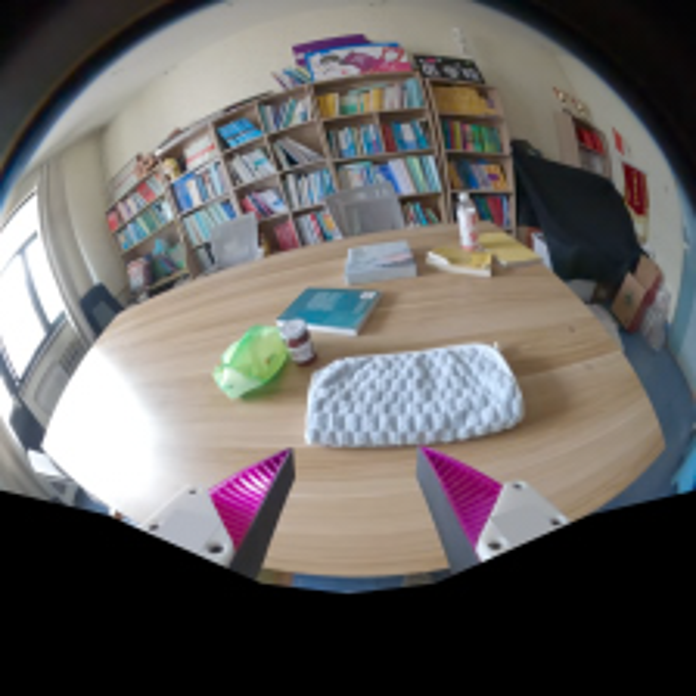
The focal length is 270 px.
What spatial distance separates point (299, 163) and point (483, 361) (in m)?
1.938

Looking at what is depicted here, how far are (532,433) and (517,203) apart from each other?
85.12 inches

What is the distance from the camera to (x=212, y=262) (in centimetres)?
218.4

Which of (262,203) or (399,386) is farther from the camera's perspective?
(262,203)

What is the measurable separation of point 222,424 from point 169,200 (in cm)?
229.5

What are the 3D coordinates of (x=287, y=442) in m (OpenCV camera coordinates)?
(-0.106, 0.165, 0.443)

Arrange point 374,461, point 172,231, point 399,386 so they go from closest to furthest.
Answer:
1. point 374,461
2. point 399,386
3. point 172,231

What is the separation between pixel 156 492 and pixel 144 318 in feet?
3.699

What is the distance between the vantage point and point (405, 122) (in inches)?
57.11

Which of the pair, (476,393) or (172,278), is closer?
(476,393)

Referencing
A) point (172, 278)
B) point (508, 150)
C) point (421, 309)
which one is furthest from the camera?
point (172, 278)

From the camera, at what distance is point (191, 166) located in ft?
5.234

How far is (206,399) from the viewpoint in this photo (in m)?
0.570

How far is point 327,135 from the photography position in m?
1.553

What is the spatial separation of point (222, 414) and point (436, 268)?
28.19 inches

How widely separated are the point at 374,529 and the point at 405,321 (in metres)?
0.453

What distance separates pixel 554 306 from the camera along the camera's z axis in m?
0.542

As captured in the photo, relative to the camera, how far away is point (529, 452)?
0.322 m

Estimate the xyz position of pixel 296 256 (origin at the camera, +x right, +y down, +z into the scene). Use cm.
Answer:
(-22.8, -40.0, 113.8)

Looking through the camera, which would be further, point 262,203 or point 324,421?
point 262,203

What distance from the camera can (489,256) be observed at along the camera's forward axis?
0.743m

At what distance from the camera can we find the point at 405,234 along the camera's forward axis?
107.9 cm

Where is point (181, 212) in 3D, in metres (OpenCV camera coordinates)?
(-1.486, -1.197, 1.854)
